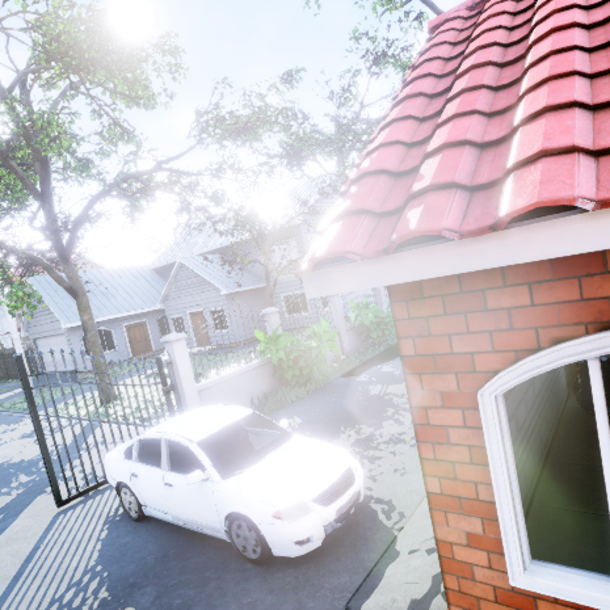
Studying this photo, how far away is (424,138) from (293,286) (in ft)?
71.1

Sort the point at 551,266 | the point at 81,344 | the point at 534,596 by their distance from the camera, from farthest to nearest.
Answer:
1. the point at 81,344
2. the point at 534,596
3. the point at 551,266

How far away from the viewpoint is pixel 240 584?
477 cm

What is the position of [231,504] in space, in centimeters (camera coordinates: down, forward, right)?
(243, 512, -88)

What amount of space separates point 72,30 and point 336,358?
11463 millimetres

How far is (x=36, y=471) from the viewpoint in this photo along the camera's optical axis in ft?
34.4

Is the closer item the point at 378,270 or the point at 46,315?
the point at 378,270

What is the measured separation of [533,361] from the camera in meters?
2.30

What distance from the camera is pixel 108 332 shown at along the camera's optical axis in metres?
27.0

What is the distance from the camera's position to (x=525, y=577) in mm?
2523

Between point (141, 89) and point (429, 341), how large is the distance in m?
15.8

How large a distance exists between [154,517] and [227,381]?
451 centimetres

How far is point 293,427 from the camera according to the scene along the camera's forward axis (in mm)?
9556

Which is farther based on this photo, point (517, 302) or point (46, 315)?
point (46, 315)

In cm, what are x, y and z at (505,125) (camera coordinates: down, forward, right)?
(-105, 241, 118)

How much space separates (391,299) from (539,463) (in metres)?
3.73

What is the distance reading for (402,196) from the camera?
2505 mm

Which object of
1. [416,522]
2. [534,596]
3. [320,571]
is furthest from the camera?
[416,522]

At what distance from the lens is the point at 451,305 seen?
2.56 meters

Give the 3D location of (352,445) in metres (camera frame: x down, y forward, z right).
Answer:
(2.66, 7.83, 0.92)

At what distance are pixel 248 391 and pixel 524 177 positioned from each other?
1046 centimetres

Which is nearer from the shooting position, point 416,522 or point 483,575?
point 483,575

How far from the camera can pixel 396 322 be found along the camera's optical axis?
2.83m
